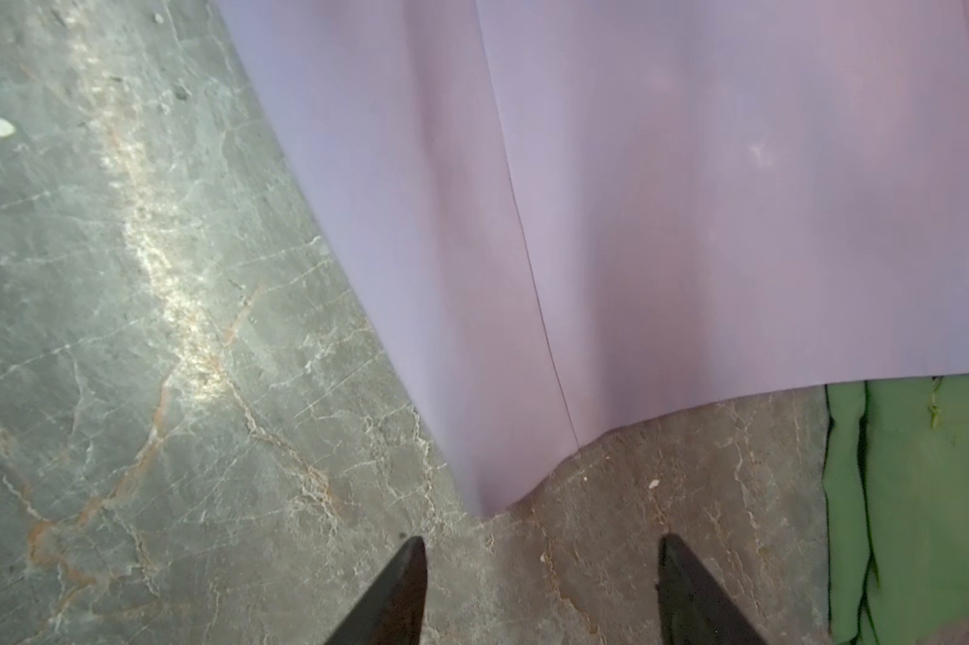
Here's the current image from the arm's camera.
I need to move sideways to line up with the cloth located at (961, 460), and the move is 25 cm right.
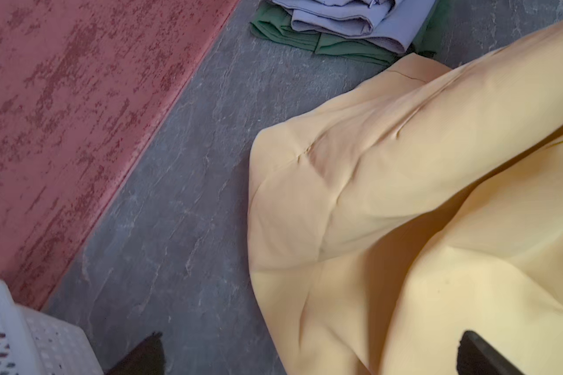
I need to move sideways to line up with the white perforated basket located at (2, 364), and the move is 32 cm left.
